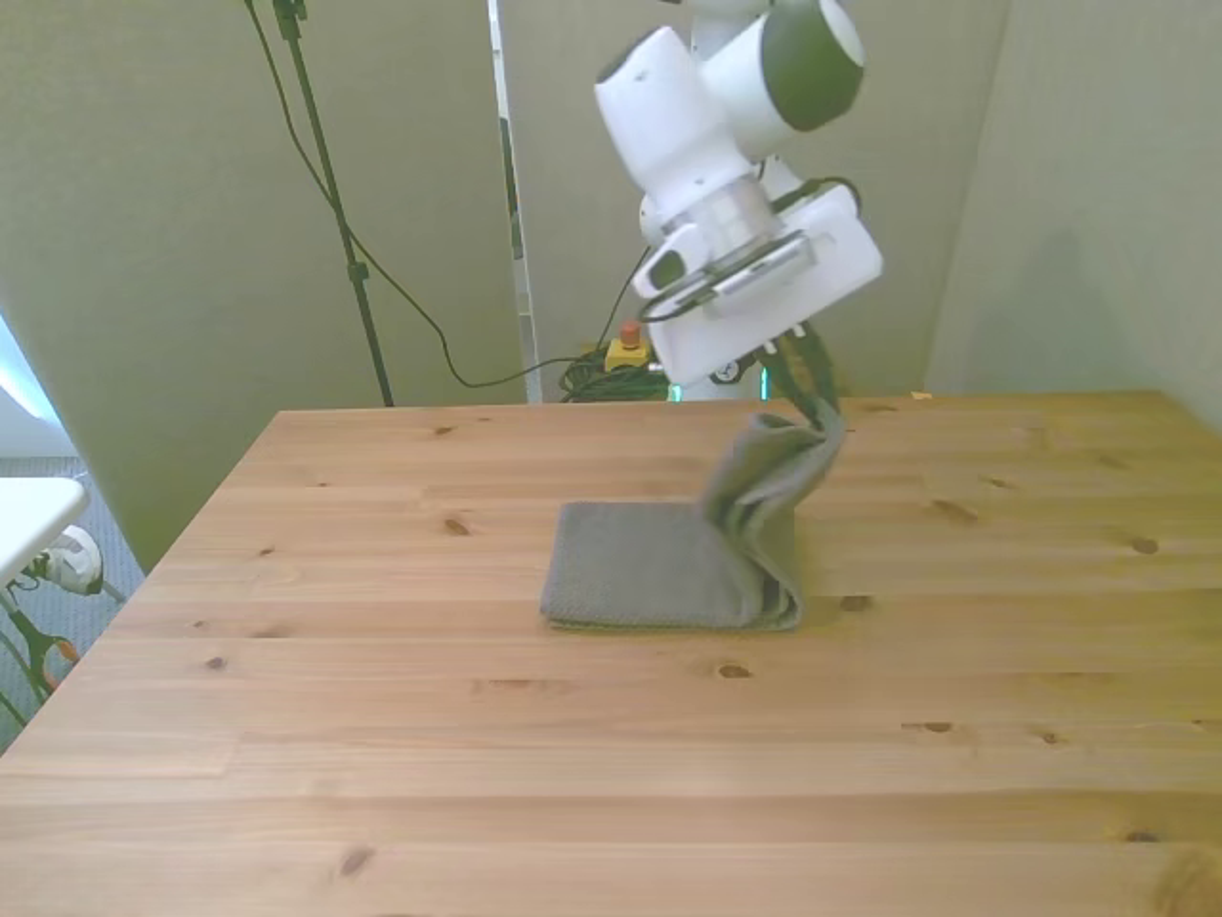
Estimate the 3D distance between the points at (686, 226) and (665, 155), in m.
0.054
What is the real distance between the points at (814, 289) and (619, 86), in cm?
21.9
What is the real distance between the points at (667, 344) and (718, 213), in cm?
11.1
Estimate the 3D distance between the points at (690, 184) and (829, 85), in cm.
12.9
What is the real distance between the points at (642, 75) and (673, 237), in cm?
12.0
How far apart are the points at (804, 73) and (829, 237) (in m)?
0.123
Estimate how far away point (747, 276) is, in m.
0.615
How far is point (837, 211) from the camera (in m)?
0.602
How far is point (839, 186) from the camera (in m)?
0.611
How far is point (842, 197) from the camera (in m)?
0.613
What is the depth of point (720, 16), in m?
0.767
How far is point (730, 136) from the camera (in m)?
0.580
